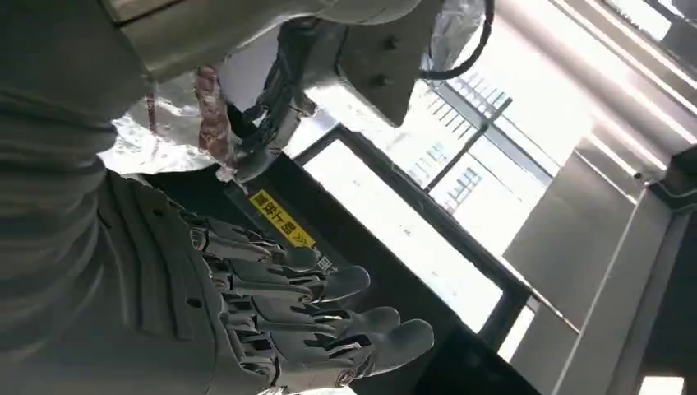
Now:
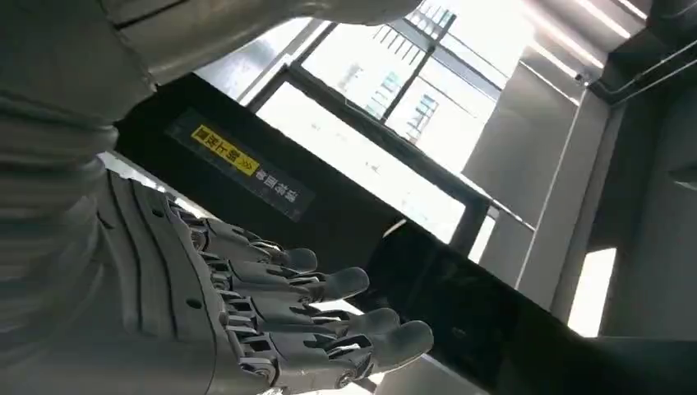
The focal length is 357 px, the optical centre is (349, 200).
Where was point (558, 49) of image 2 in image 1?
[617, 145]
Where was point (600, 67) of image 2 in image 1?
[662, 168]
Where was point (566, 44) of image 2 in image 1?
[626, 141]
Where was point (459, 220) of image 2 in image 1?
[493, 308]
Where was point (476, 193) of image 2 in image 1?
[514, 279]
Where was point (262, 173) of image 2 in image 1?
[316, 251]
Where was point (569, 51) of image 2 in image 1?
[628, 148]
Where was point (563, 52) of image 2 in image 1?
[622, 148]
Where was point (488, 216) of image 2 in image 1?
[527, 307]
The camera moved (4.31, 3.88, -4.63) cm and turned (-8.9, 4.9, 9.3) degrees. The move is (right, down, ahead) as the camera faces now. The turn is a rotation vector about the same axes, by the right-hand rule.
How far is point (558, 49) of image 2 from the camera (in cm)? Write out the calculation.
Same point in image 1: (617, 145)
Lens distortion: small
With the camera's turn undone = (617, 145) rotated by (8.9, -4.9, -9.3) degrees = (566, 51)
Shift in x = 566 - 558 = 8 px, too small to triangulate
Depth ≈ 334.1 cm
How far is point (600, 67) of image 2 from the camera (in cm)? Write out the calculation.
Same point in image 1: (662, 168)
Lens distortion: small
With the camera's turn undone = (662, 168) rotated by (8.9, -4.9, -9.3) degrees = (608, 68)
Shift in x = 608 - 600 = 8 px, too small to triangulate
Depth ≈ 322.1 cm
